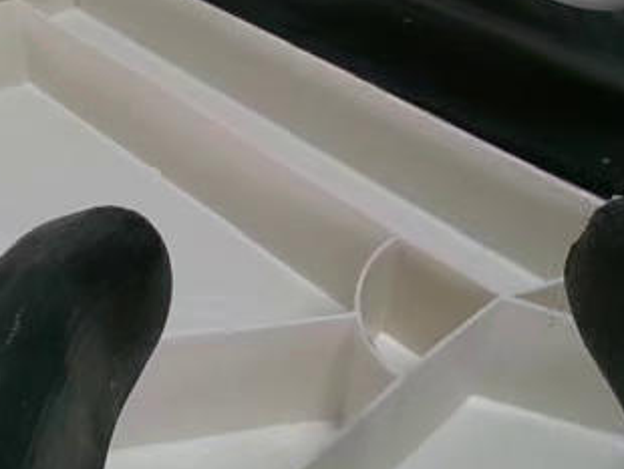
[request] depth of point (188, 208)
(a) 238 mm (b) 506 mm
[reply] (a)
[request] What depth would a depth sensor at the camera report for point (606, 220)?
(a) 94 mm (b) 181 mm (c) 49 mm
[reply] (a)
[request] Does point (468, 389) sit beyond the 400 mm mark from the camera?
(a) Yes (b) No
[reply] (b)
[request] I'm wondering how far point (310, 260) is from point (282, 182).
(a) 59 mm (b) 35 mm (c) 22 mm
[reply] (c)
[request] What's the z-distance of point (310, 260) from the camera?
(a) 214 mm (b) 768 mm (c) 1457 mm (d) 405 mm
[reply] (a)
